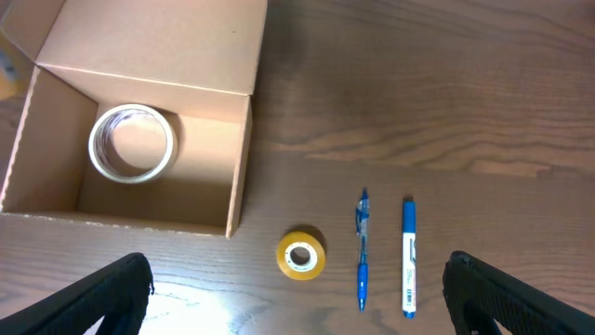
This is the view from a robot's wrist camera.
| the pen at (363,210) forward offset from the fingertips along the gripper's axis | 24.8 cm |
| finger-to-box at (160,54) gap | 26.9 cm |
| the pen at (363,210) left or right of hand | right |
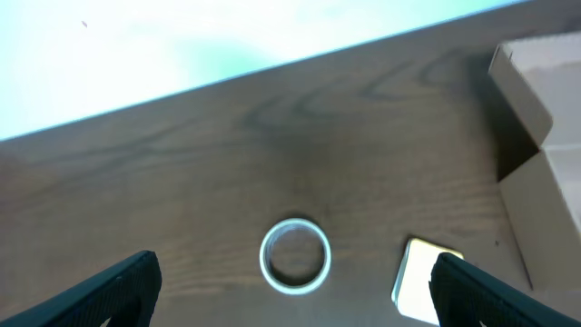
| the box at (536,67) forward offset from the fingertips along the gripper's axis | 32.0 cm |
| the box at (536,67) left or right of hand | right |
